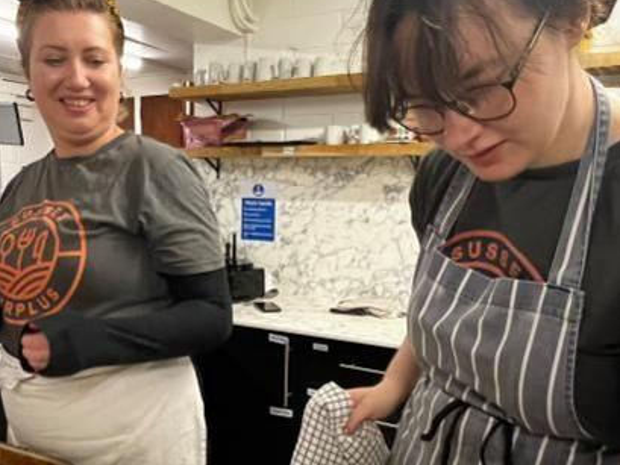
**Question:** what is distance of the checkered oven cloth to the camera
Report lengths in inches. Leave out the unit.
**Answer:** 45.0

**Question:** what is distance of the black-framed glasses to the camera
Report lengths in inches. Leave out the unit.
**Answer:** 29.9

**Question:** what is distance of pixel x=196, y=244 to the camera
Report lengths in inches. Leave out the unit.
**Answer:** 54.9

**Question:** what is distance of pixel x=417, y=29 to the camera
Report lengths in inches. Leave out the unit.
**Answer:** 29.4

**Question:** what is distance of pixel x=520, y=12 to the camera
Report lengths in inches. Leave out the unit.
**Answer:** 29.0

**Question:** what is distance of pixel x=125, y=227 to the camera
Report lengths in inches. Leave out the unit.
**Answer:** 54.7

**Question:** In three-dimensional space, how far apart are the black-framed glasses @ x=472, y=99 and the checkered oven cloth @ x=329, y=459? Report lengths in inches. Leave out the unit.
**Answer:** 21.6

